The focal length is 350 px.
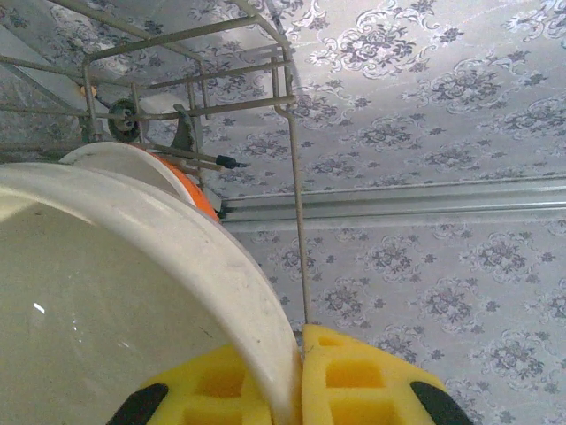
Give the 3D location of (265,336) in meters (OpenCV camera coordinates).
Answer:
(-0.003, 0.022, 0.063)

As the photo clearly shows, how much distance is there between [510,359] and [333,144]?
311mm

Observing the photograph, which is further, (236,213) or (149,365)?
(236,213)

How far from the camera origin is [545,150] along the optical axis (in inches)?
13.74

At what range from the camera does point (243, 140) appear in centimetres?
37.2

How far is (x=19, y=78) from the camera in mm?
230

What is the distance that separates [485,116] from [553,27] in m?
0.09

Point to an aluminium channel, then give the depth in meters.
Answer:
(398,206), 0.455 meters

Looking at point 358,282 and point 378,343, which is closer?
point 378,343

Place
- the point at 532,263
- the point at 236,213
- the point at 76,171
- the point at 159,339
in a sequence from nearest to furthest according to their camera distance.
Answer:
the point at 76,171, the point at 159,339, the point at 532,263, the point at 236,213

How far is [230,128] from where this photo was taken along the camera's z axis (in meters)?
0.35

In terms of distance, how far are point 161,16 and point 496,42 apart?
0.741 ft

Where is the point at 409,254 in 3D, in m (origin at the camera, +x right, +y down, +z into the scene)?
(0.164, 0.055, 0.452)

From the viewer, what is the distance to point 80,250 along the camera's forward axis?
102 millimetres

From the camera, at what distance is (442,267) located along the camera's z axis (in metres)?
0.43

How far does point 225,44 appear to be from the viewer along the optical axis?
0.25m

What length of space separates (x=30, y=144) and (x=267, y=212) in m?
0.33

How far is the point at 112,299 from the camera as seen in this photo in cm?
11.1
